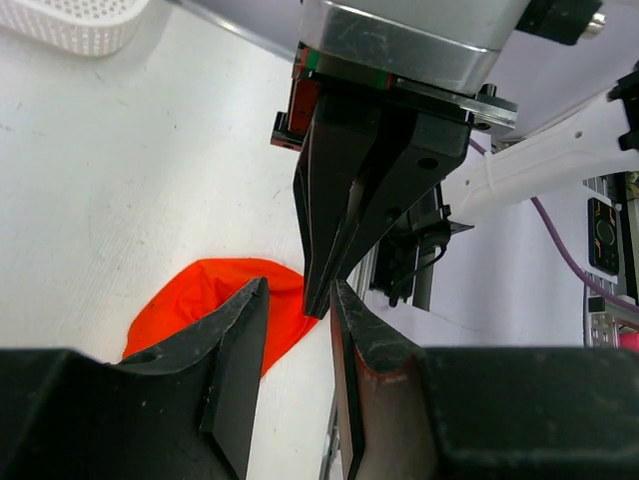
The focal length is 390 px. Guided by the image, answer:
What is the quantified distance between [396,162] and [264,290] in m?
0.065

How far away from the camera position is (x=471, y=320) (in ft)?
2.116

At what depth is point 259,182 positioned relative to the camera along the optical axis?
551mm

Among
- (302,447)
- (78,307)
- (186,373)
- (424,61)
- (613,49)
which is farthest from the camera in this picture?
(613,49)

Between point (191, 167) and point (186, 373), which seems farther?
point (191, 167)

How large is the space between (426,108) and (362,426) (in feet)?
0.355

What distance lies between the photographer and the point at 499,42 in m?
0.084

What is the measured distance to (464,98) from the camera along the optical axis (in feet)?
0.446

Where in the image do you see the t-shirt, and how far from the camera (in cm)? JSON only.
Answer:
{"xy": [195, 300], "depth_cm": 46.1}

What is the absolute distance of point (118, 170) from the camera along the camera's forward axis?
47.8 centimetres

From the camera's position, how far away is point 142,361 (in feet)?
0.237

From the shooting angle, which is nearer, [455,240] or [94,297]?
[94,297]

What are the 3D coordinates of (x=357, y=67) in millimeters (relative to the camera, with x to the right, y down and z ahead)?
(15, -57, 127)

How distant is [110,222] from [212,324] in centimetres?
42.2

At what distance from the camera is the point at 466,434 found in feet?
0.099

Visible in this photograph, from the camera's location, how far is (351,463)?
2.97 inches

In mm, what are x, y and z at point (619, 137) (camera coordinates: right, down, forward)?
(255, -88, 321)

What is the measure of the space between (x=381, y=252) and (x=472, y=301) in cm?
19.6
